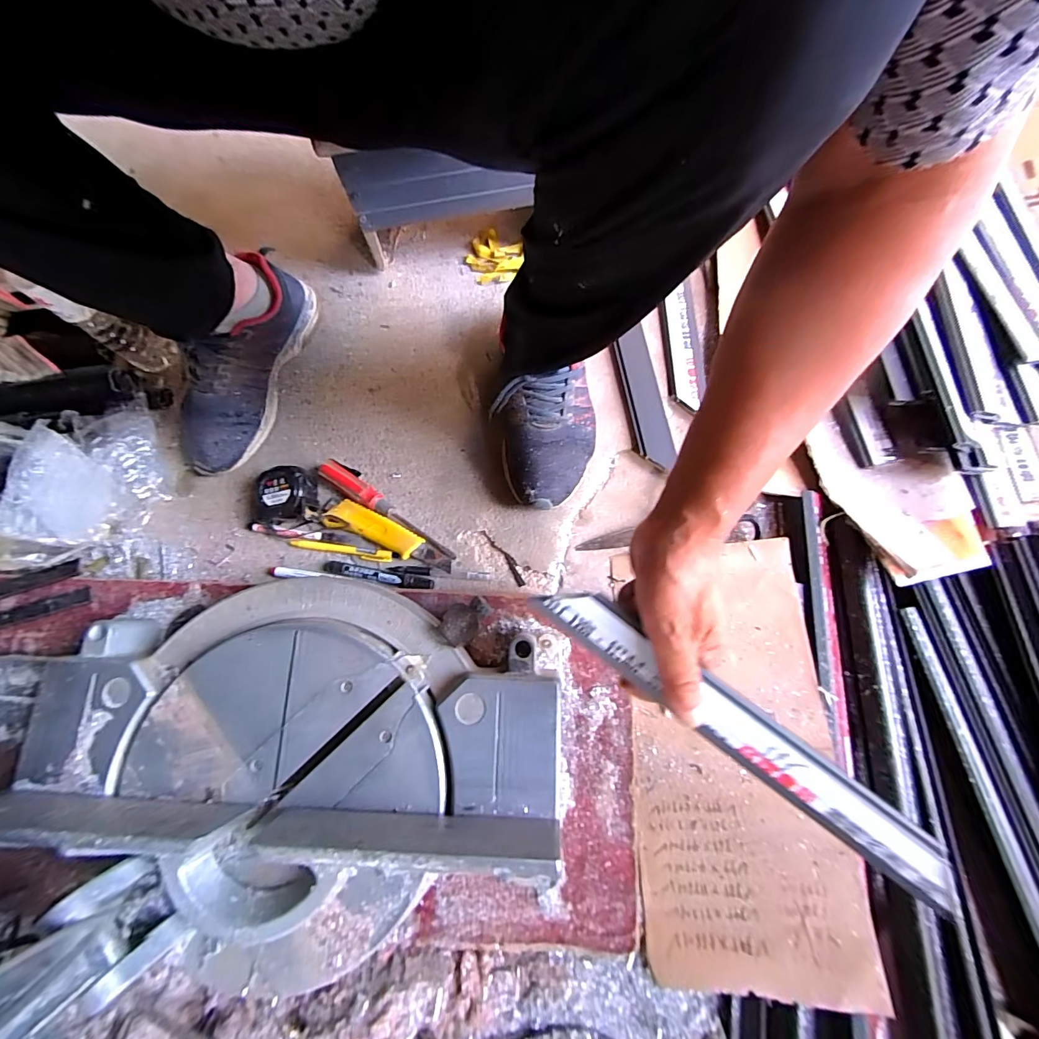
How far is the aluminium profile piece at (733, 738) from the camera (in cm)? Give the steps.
Edge pixels: (547, 595), (957, 905)
Real size parallel to the image plane ≈ 36.5 cm
Size in pixels = √((957 - 547)² + (905 - 595)²) = 514 px
Focal length ≈ 440 px
Depth = focal length · real size / size in pixels = 440 · 36.5 / 514 = 31.2 cm
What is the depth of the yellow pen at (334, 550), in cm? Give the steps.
Edge pixels: (287, 543), (394, 558)
Real size parallel to the image plane ≈ 13.1 cm
Size in pixels = √((394 - 287)² + (558 - 543)²) = 108 px
Depth = focal length · real size / size in pixels = 440 · 13.1 / 108 = 53.4 cm
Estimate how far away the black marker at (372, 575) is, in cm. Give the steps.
Edge pixels: (323, 567), (435, 582)
Real size parallel to the image plane ≈ 13.3 cm
Size in pixels = √((435 - 323)² + (582 - 567)²) = 113 px
Depth = focal length · real size / size in pixels = 440 · 13.3 / 113 = 51.8 cm
